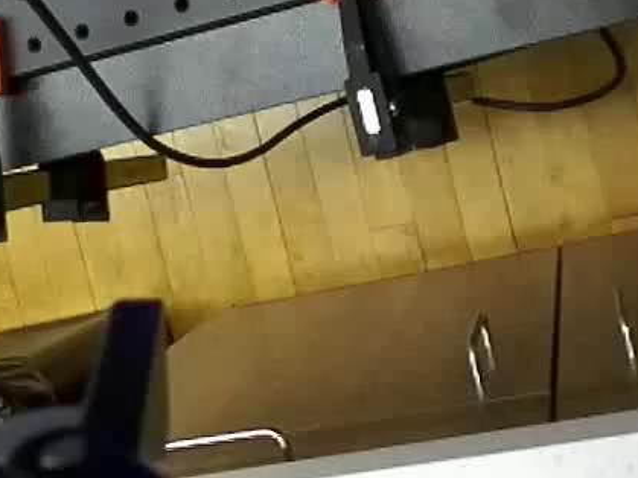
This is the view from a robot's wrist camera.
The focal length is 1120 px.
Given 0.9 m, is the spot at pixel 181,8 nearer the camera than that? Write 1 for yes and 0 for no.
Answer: 1
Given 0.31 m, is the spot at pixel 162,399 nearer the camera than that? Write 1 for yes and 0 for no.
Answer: 1
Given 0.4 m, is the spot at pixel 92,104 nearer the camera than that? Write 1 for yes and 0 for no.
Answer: 0
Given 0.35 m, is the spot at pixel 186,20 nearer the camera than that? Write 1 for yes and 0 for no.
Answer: 0
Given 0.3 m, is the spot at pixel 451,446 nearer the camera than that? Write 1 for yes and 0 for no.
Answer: 0
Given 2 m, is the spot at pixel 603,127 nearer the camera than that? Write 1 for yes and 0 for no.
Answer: 1
